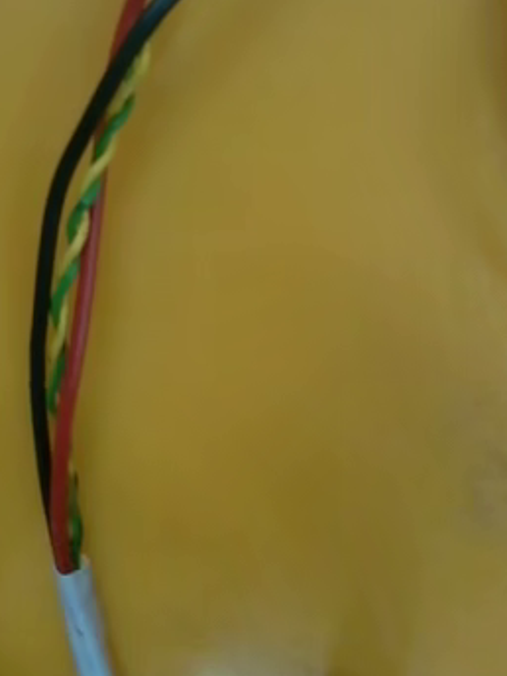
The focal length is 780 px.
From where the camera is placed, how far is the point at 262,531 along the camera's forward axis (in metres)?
0.10

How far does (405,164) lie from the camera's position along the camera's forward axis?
8.5cm

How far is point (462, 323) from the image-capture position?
90mm

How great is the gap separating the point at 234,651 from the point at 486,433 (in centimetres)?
4.3

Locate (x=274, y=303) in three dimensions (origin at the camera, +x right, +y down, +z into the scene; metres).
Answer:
(0.002, -0.004, 0.089)

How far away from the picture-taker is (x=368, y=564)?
0.10 meters

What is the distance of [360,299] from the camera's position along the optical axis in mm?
89

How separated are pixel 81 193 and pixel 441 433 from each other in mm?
49

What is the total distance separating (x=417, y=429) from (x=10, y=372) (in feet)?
0.16

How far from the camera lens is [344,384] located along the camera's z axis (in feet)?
0.30

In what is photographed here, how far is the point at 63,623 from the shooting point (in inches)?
3.88

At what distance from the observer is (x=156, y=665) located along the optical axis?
100mm

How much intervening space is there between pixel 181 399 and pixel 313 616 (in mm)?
34

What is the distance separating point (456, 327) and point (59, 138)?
0.159 ft

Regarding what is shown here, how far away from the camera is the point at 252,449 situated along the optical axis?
9.3 cm

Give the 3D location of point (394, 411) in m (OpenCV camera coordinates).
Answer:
(0.016, 0.009, 0.093)

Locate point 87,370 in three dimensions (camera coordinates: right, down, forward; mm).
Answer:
(-20, 4, 90)
